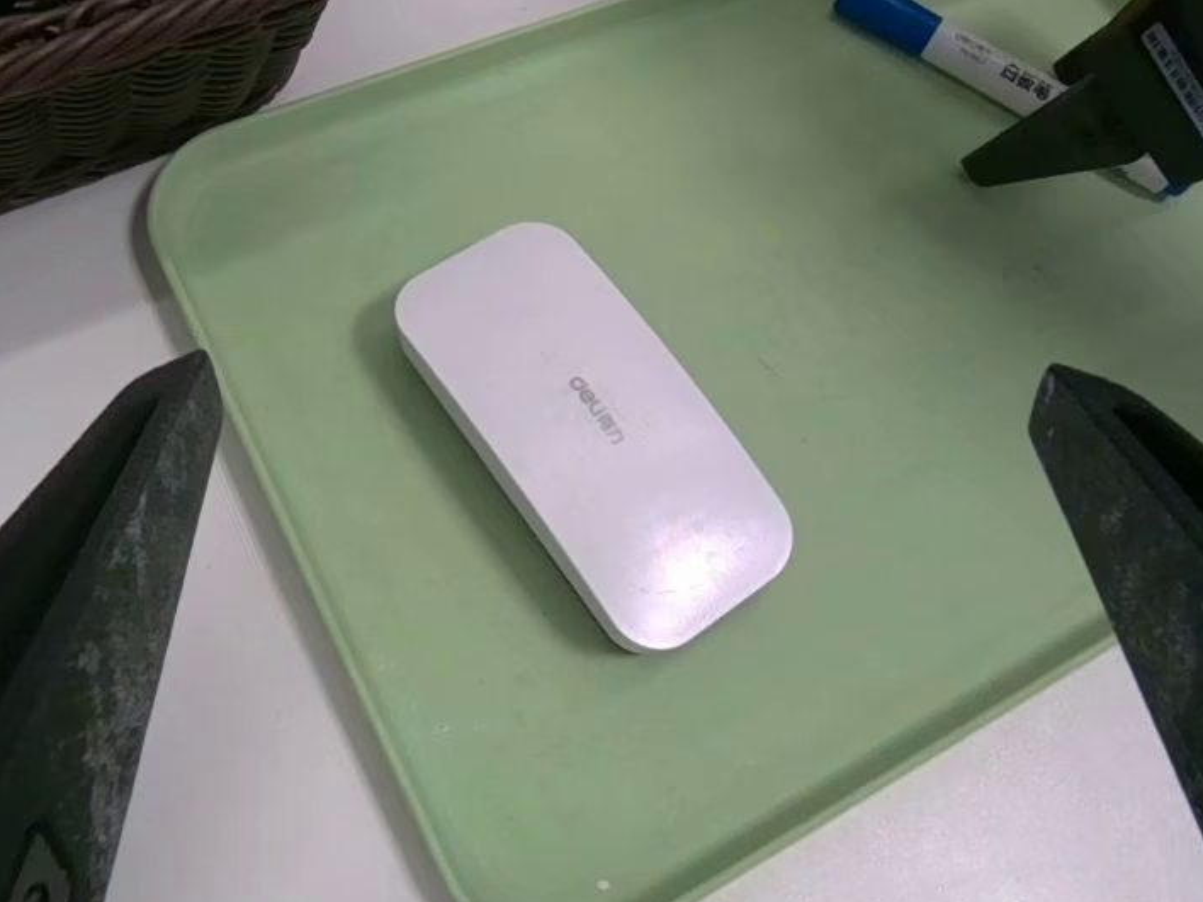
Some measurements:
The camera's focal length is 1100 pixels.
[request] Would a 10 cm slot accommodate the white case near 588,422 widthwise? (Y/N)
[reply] Y.
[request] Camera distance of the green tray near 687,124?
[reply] 38 cm.
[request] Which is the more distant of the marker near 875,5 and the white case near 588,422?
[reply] The marker.
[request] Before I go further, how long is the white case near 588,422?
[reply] 13 cm.
